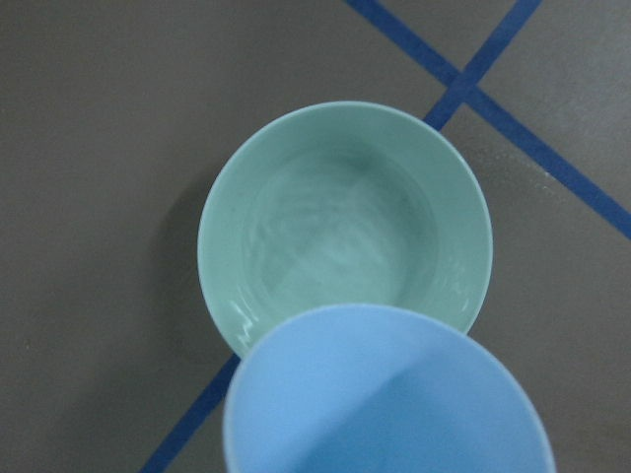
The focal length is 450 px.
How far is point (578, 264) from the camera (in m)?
0.227
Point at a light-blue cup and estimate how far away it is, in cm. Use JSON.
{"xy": [351, 388], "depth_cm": 15.5}
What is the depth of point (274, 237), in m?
0.220
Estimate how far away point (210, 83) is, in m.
0.223
